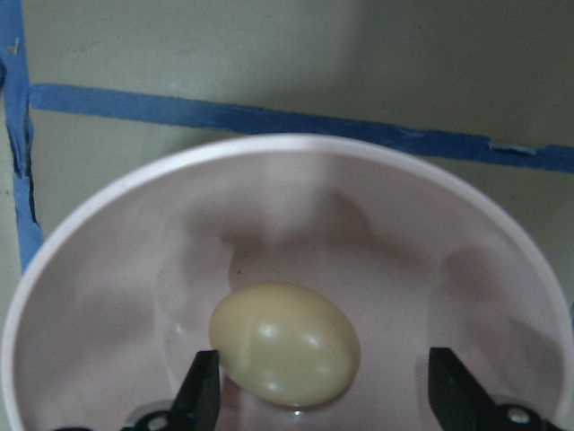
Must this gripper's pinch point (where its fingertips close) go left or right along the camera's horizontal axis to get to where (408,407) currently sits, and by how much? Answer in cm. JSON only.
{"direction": "right", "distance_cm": 3.4}

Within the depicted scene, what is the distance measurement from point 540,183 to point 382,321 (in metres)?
0.080

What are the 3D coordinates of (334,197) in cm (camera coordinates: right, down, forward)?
(1.5, -0.6, 14.3)

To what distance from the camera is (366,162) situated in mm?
118

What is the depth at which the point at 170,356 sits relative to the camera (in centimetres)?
15.7

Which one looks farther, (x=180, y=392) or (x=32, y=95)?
(x=32, y=95)

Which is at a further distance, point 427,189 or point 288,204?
point 288,204

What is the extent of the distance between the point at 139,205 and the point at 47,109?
0.200 feet

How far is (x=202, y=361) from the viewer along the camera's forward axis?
0.140 metres

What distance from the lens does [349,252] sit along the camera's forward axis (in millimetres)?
160

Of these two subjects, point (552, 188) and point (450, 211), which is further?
point (552, 188)

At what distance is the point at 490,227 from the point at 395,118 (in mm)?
59

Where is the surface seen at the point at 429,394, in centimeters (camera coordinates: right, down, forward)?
(5.1, 6.6, 15.2)

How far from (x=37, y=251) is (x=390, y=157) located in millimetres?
142

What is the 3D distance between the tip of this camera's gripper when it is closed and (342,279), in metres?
0.034

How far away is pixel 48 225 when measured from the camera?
16.0cm

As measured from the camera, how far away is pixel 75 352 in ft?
0.410

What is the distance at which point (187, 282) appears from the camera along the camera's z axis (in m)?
0.157

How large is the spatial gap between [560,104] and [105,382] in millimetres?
184

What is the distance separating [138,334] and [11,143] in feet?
0.267

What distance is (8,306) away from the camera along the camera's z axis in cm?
17.2

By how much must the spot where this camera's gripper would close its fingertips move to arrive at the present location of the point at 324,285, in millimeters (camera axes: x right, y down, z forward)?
(1, -30, 5)

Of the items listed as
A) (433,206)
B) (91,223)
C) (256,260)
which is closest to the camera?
(91,223)

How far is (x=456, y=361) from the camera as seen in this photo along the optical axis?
0.136 meters

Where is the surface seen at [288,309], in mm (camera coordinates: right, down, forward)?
(-1, 32, 142)

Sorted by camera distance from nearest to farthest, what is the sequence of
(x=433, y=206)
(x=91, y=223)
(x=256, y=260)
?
(x=91, y=223) < (x=433, y=206) < (x=256, y=260)
